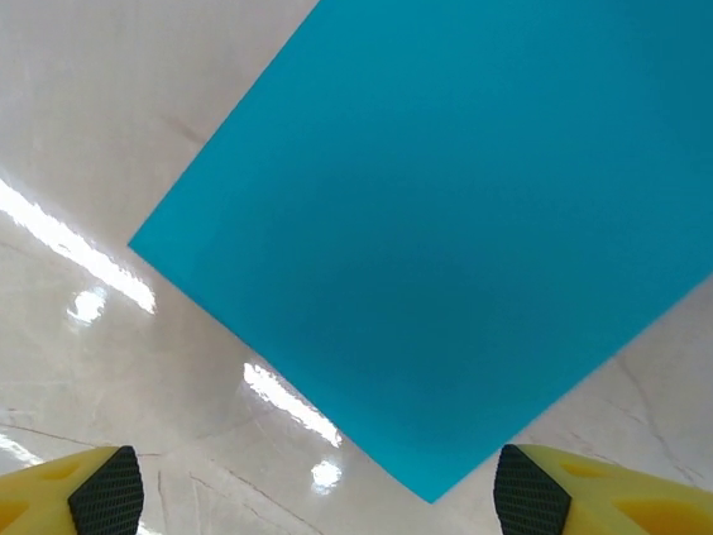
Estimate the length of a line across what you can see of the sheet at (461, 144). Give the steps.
True span ≈ 9.7 cm
Edge pixels: (311, 14), (658, 316)
Span in pixels = √((658 − 311)² + (316 − 14)²) = 460 px
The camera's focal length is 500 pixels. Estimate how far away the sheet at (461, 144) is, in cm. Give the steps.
Depth = focal length × true span ÷ span in pixels = 500 × 9.7 ÷ 460 = 10.5 cm
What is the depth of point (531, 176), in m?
0.10
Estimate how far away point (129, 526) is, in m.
0.09
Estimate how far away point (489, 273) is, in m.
0.11
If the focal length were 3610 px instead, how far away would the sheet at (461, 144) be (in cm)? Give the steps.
Depth = focal length × true span ÷ span in pixels = 3610 × 9.7 ÷ 460 = 76.1 cm
